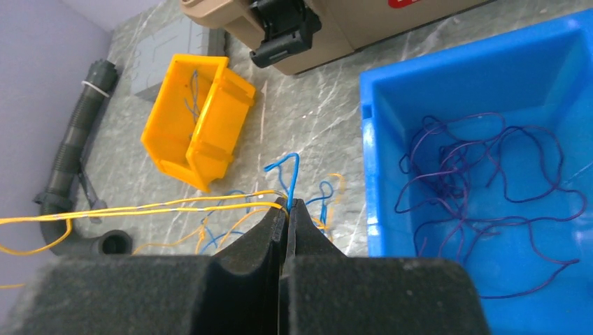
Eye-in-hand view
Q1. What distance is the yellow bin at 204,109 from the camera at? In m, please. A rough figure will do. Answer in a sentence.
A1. The range from the camera to the yellow bin at 204,109 is 0.39 m.

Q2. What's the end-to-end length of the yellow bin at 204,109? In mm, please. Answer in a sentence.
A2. At full length, the yellow bin at 204,109 measures close to 190 mm.

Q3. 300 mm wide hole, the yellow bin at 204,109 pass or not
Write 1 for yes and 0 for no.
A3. 1

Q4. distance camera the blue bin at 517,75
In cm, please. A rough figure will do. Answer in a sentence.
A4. The distance between the lens and the blue bin at 517,75 is 23 cm.

